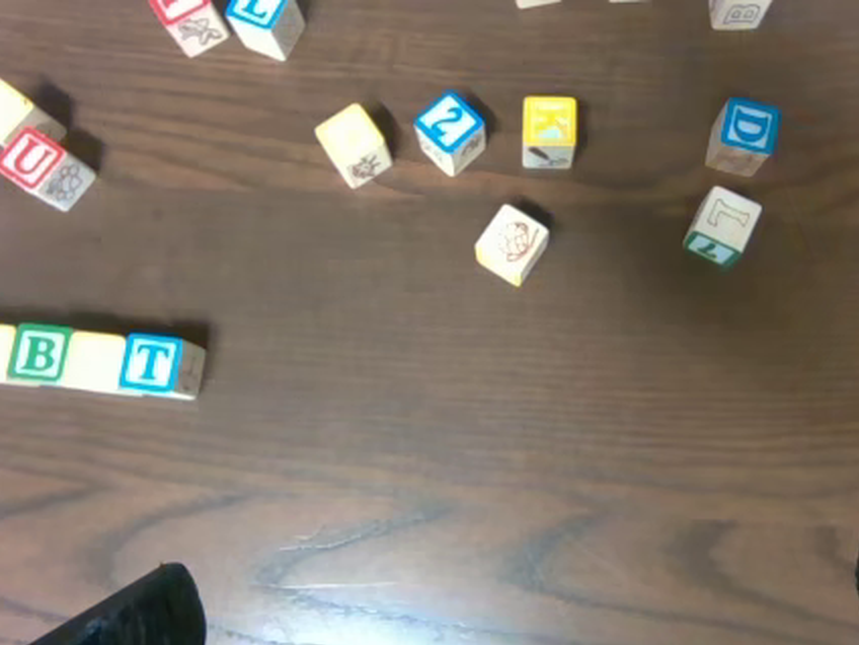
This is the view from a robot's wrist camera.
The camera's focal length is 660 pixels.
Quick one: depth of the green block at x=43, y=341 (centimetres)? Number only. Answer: 35.0
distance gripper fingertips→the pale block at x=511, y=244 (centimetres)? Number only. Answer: 28.6
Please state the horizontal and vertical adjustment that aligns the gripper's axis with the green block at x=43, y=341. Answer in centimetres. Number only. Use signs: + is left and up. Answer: (+25.6, -6.4)
